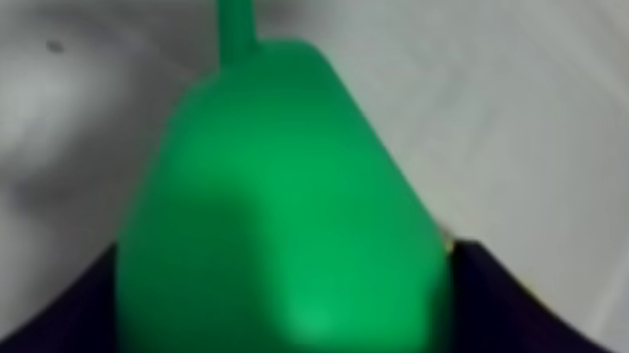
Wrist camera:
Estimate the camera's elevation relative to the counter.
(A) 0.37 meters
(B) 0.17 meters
A
